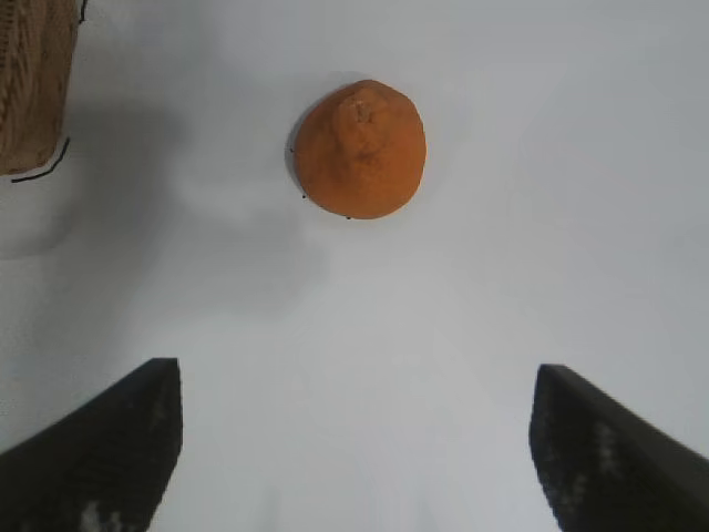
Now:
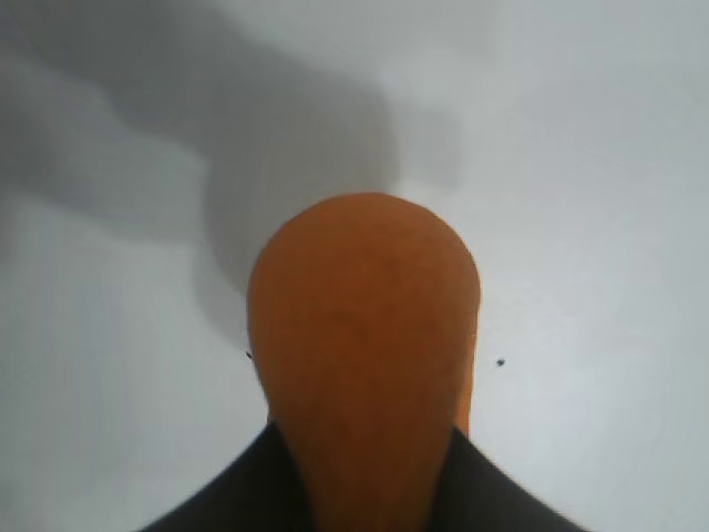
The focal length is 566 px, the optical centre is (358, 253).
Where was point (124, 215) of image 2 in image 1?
[240, 86]
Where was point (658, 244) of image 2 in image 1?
[498, 93]
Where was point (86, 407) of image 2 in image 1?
[207, 185]
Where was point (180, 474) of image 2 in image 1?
[252, 225]
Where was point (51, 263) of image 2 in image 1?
[202, 109]
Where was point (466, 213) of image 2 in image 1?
[403, 80]
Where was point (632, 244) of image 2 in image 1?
[485, 93]
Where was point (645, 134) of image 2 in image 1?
[483, 43]
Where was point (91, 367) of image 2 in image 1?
[213, 163]
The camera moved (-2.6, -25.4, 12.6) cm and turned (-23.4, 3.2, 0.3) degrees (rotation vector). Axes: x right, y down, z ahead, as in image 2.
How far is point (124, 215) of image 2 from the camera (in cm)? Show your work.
Same point in image 1: (240, 86)
Lens distortion: small
Corrected for the turn = (240, 86) rotated by (23.4, -3.2, -0.3) degrees = (170, -224)
Disparity in y = -224 − 215 = -439 px
Pixels from centre = -224 − 253 = -477 px
Depth = (focal length × move down − pixels from centre × move ahead) ÷ disparity = (566 × (-25.4) − (-477) × 12.6) ÷ (-439) = (-14376.4 − (-6010.2)) ÷ (-439) = -8366.2 ÷ (-439) = 19.1 cm
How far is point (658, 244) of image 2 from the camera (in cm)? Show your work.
Same point in image 1: (498, 93)
Lens distortion: small
Corrected for the turn = (498, 93) rotated by (23.4, -3.2, -0.3) degrees = (492, -204)
Disparity in y = -204 − 244 = -448 px
Pixels from centre = -204 − 253 = -457 px
Depth = (focal length × move down − pixels from centre × move ahead) ÷ disparity = (566 × (-25.4) − (-457) × 12.6) ÷ (-448) = (-14376.4 − (-5758.2)) ÷ (-448) = -8618.2 ÷ (-448) = 19.2 cm
